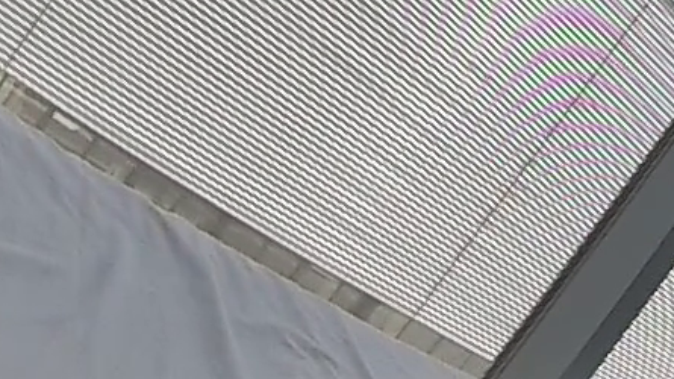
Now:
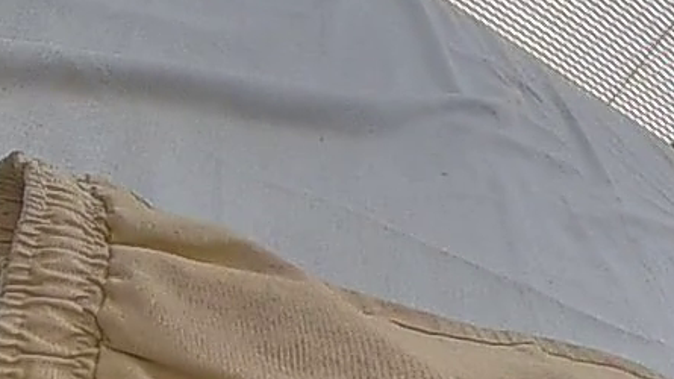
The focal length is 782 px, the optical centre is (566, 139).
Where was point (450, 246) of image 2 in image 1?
out of view
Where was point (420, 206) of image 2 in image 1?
out of view
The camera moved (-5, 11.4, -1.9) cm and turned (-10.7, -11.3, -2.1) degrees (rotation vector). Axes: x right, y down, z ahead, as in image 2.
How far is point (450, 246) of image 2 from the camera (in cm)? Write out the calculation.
In image 1: out of view, so can't triangulate
Depth by eye ≈ 48.1 cm
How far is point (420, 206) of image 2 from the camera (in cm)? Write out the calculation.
In image 1: out of view, so can't triangulate
Depth by eye ≈ 49.7 cm
